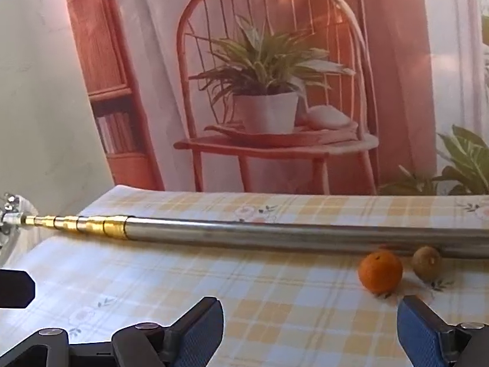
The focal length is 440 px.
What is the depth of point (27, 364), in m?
0.070
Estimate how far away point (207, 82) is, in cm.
88.6
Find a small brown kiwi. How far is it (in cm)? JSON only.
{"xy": [426, 261], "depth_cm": 36.7}
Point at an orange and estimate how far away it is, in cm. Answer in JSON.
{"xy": [381, 269], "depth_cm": 36.2}
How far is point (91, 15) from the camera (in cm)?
89.9
